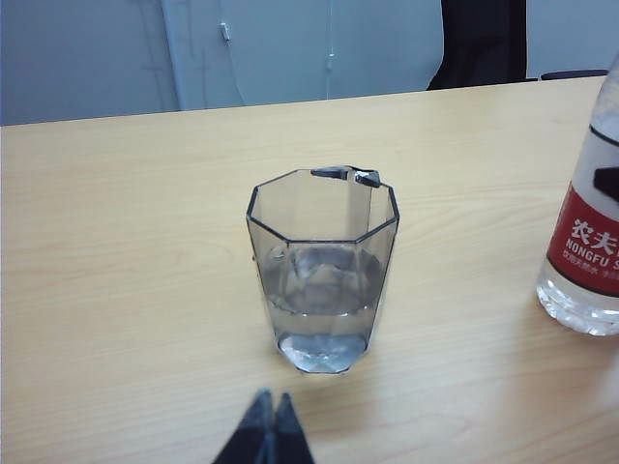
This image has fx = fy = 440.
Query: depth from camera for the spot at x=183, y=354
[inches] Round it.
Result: 11 in
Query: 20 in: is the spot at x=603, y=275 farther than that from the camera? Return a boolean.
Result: false
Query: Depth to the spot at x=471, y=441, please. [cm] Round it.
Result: 23 cm
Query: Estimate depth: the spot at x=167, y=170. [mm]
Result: 494 mm
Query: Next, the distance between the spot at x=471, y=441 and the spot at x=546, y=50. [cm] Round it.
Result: 214 cm
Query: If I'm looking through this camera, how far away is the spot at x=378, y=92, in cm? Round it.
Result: 187 cm
